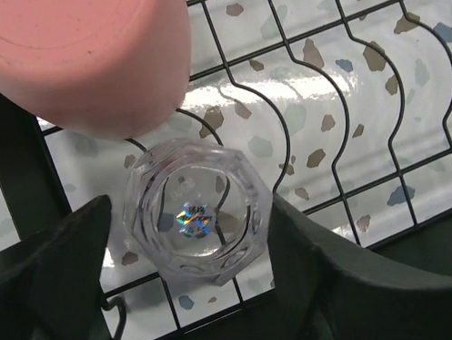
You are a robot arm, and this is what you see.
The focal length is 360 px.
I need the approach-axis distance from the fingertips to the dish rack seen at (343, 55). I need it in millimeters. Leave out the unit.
104

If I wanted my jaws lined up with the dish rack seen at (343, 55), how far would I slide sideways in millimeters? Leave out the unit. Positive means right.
92

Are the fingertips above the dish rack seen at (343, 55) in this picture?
no

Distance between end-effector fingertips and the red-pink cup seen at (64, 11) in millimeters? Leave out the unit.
93

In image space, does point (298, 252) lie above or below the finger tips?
below

